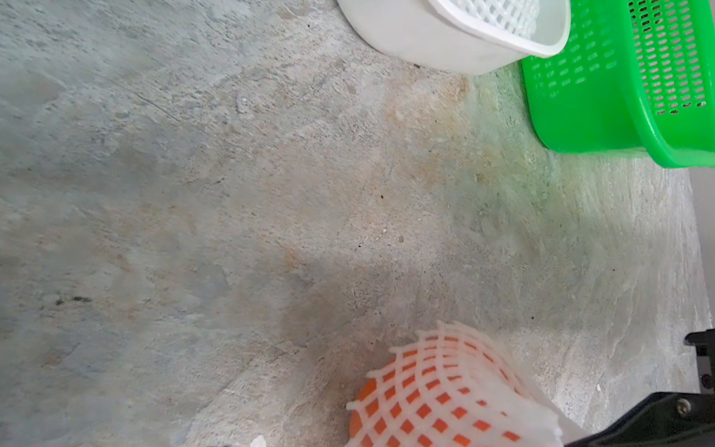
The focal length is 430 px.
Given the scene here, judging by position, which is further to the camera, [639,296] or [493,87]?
[639,296]

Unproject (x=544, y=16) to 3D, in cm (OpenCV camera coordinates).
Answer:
(11.9, -12.2, 25.2)

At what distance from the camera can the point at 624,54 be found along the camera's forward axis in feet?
0.784

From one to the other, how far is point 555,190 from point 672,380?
0.915ft

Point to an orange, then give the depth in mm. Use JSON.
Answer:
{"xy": [362, 417], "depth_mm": 178}

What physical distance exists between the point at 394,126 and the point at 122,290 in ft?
0.486

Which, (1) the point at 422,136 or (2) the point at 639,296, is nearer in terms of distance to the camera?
(1) the point at 422,136

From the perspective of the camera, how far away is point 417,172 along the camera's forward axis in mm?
247

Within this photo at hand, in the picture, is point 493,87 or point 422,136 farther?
point 493,87

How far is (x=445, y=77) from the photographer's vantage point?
0.274m

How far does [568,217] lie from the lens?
34.3 cm

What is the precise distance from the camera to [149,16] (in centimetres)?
17.7

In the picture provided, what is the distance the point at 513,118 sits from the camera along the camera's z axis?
315 millimetres

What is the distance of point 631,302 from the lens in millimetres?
392

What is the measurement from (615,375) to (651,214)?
215 mm

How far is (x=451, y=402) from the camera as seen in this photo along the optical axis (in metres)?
0.161

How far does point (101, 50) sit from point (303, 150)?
80 mm

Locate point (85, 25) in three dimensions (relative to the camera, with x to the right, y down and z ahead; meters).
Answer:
(-0.092, -0.065, 0.165)

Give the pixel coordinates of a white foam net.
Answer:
(447, 433)
